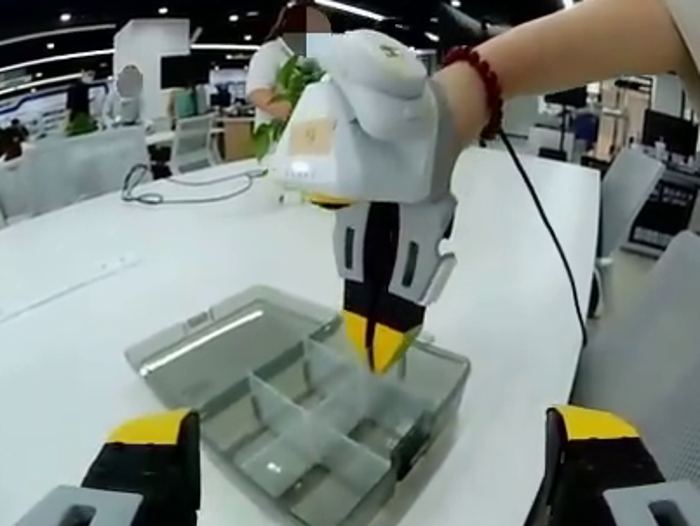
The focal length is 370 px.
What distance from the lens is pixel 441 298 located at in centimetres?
41.0

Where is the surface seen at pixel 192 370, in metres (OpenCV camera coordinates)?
(-0.124, 0.084, 0.260)

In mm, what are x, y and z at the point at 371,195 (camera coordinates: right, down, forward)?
(9, -28, 152)

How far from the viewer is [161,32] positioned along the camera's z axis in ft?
13.594

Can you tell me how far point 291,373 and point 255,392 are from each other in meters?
0.040

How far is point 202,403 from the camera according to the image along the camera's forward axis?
0.226 meters

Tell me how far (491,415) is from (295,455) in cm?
14.8

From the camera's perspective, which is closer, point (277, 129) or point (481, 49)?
point (481, 49)

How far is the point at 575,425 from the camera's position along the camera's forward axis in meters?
0.088

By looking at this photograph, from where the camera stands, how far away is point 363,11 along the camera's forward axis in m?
4.635

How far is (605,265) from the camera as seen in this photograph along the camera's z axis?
954 millimetres

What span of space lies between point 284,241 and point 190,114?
349.7 centimetres

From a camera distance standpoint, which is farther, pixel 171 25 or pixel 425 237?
pixel 171 25

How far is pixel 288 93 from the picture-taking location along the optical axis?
27.55 inches

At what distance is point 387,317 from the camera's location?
0.217m

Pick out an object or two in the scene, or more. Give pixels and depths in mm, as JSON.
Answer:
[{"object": "box", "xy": [275, 438], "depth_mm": 234}]

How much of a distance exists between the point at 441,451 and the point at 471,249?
1.221ft

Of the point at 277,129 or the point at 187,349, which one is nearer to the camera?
the point at 187,349
